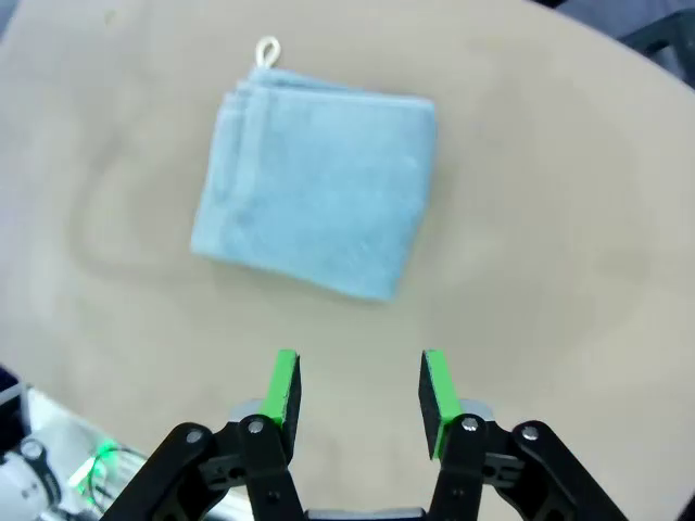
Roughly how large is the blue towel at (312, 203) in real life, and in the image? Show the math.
Actual span: about 17.4 cm
Edge pixels: (297, 277), (337, 85)
Span in pixels = sqrt((337 - 297)^2 + (277 - 85)^2) = 196 px
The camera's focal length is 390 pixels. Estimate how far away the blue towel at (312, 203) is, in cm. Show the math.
Depth = focal length * actual span / span in pixels = 390 * 17.4 / 196 = 34.6 cm
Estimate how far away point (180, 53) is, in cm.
32.9
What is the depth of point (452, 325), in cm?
34.0
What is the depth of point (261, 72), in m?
0.32
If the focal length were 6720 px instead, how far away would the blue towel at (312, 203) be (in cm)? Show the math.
Depth = focal length * actual span / span in pixels = 6720 * 17.4 / 196 = 596.6 cm
